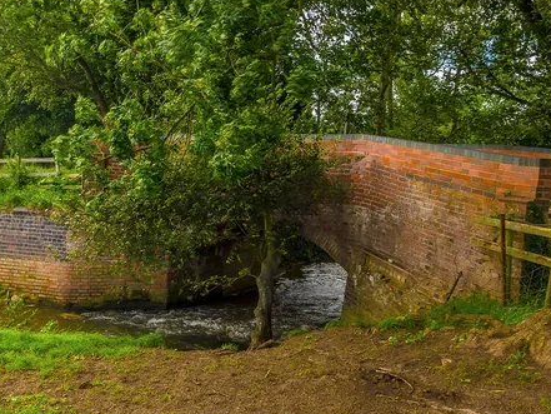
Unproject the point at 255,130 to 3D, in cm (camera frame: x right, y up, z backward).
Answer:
(-23, 87, -622)

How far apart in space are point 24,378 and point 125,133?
120 inches

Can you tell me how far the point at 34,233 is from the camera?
12809 millimetres

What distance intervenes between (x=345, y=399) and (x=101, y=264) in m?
8.47

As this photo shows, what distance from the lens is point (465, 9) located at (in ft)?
45.5

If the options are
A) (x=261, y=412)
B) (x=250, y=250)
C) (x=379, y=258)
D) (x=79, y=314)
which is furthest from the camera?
(x=250, y=250)

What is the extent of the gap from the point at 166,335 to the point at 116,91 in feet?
20.6

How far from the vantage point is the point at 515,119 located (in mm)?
13862

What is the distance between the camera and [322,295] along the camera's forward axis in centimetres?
1413

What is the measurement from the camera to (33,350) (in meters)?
7.29

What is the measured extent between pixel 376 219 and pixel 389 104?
702 centimetres

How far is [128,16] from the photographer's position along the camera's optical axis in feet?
23.5

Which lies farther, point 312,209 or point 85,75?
point 85,75

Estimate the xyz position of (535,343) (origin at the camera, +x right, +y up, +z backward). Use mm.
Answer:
(2666, -1396, -5739)

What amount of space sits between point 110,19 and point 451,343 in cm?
560

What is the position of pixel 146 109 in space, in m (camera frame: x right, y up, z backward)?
(-1.98, 1.50, -8.42)

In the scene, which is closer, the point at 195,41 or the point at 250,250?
the point at 195,41

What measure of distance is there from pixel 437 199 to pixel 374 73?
7.20m

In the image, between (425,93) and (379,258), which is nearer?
(379,258)

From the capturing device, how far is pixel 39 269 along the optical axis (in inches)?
499

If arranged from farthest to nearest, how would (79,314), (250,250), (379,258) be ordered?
(250,250), (79,314), (379,258)

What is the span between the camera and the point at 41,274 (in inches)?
498

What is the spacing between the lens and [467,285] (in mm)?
7677
